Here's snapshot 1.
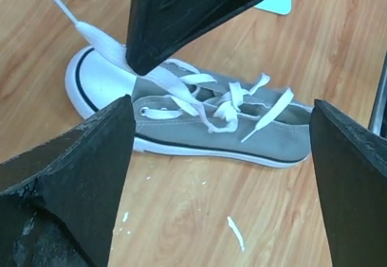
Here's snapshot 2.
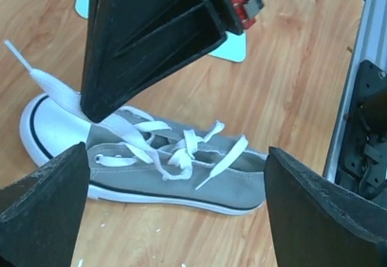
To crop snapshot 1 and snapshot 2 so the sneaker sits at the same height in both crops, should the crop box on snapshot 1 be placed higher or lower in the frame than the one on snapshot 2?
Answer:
higher
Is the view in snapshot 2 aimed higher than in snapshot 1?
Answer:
yes
